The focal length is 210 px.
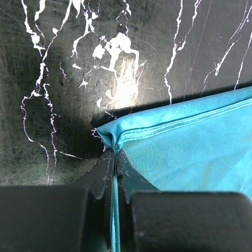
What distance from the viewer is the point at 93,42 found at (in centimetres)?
11.4

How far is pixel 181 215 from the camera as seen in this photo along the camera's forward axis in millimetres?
34

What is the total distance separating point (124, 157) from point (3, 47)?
8.6cm

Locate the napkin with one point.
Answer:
[202, 152]

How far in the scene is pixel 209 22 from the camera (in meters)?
0.144

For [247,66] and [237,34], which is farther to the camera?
[247,66]

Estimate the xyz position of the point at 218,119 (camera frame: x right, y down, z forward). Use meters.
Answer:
(0.088, -0.006, 0.196)

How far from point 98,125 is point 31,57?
5.7cm

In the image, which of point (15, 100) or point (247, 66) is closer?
point (15, 100)

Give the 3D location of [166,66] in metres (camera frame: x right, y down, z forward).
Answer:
(0.029, -0.041, 0.144)

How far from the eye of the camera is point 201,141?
200 mm

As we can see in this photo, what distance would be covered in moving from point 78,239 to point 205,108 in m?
0.168

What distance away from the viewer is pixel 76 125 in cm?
13.0

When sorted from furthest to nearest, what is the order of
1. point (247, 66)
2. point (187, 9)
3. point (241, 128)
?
point (241, 128), point (247, 66), point (187, 9)

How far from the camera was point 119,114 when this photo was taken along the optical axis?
0.142 m

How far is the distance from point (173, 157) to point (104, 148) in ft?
0.236

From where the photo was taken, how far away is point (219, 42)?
15.6 cm

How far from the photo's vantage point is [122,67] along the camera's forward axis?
5.05 inches
